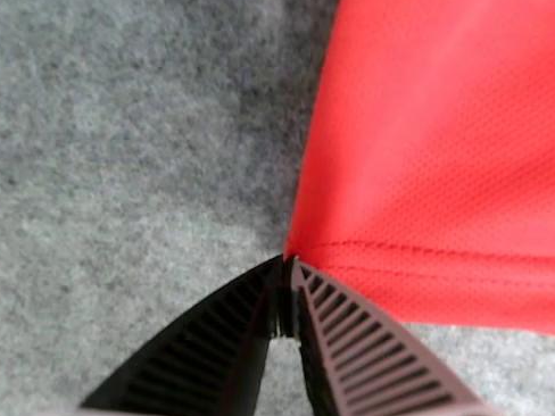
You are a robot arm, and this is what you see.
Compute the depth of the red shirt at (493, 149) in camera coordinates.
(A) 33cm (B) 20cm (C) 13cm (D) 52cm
C
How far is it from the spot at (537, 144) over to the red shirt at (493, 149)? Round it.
1cm.
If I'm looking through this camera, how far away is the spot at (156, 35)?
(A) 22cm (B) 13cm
B
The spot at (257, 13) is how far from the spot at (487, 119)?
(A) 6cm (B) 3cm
A
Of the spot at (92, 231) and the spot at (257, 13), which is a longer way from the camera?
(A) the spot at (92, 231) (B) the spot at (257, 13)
A
